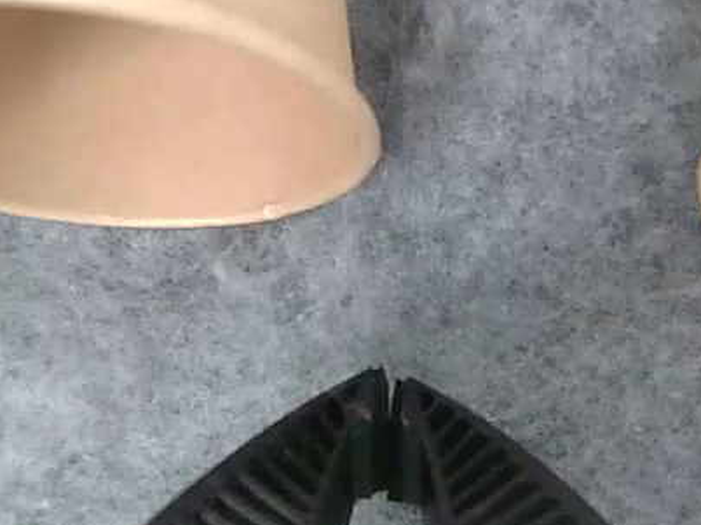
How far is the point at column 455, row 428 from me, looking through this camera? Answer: 0.114 m
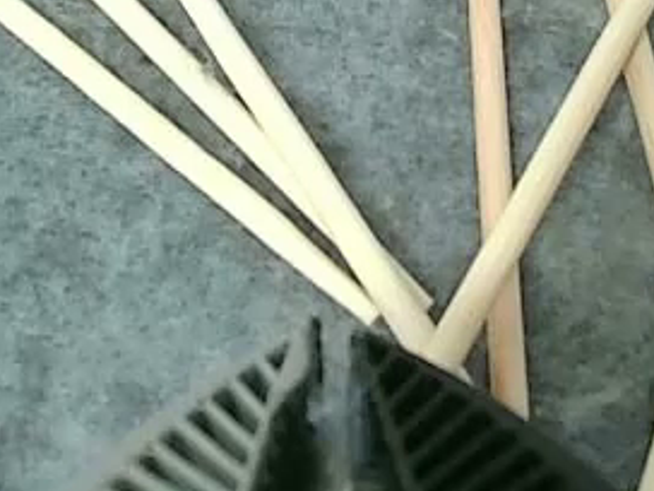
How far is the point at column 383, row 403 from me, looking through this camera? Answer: 0.117 m
